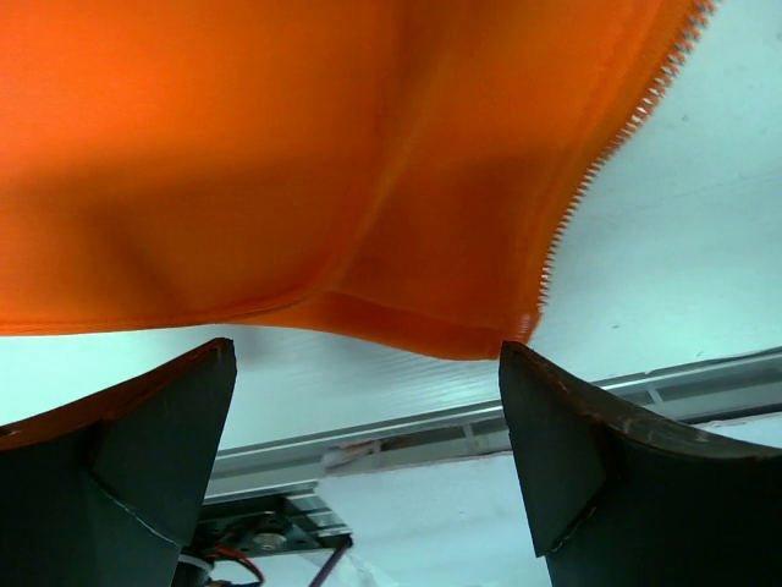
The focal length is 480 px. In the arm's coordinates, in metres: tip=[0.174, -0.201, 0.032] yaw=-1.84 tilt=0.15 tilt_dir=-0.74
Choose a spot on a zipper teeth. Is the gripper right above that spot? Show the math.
Zipper teeth: pixel (697, 21)
Spot straight below the gripper: (362, 312)
Offset right in the picture ~ 0.077 m
Offset up in the picture ~ 0.087 m
Picture right, in the arm's axes = (cos(yaw), sin(yaw)) = (cos(-1.84), sin(-1.84)) = (-0.266, -0.964)
Picture up, in the arm's axes = (-sin(yaw), cos(yaw)) = (0.964, -0.266)
Move = offset right * picture right + offset up * picture up = 0.077 * (-0.266, -0.964) + 0.087 * (0.964, -0.266) = (0.063, -0.097) m
Target = tip + move = (0.174, -0.201) + (0.063, -0.097) = (0.237, -0.298) m
Distance to move = sqrt(0.063**2 + (-0.097)**2) = 0.116 m
Lined up (within 0.02 m)? 0.116 >= 0.02, so no
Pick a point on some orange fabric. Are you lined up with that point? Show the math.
Orange fabric: pixel (357, 168)
Spot straight below the gripper: (362, 312)
Offset right in the picture ~ 0.000 m
Offset up in the picture ~ 0.053 m
Picture right, in the arm's axes = (cos(yaw), sin(yaw)) = (cos(-1.84), sin(-1.84)) = (-0.266, -0.964)
Picture up, in the arm's axes = (-sin(yaw), cos(yaw)) = (0.964, -0.266)
Move = offset right * picture right + offset up * picture up = 0.000 * (-0.266, -0.964) + 0.053 * (0.964, -0.266) = (0.051, -0.014) m
Target = tip + move = (0.174, -0.201) + (0.051, -0.014) = (0.225, -0.215) m
Distance to move = sqrt(0.051**2 + (-0.014)**2) = 0.053 m
Lined up (within 0.02 m)? 0.053 >= 0.02, so no
